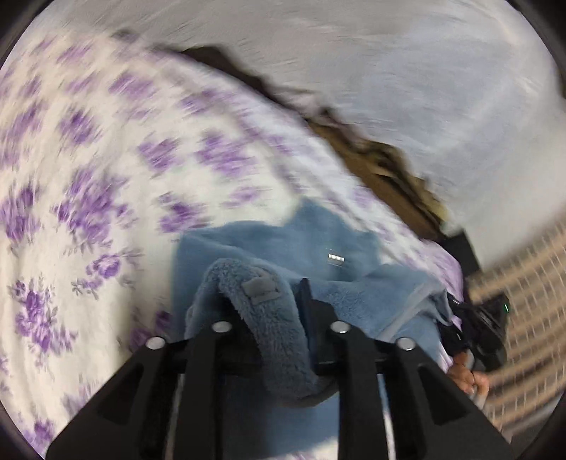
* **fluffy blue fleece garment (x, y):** (268, 247)
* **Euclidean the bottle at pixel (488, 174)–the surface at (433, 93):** Not in view
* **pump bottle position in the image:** No pump bottle in view
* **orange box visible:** False
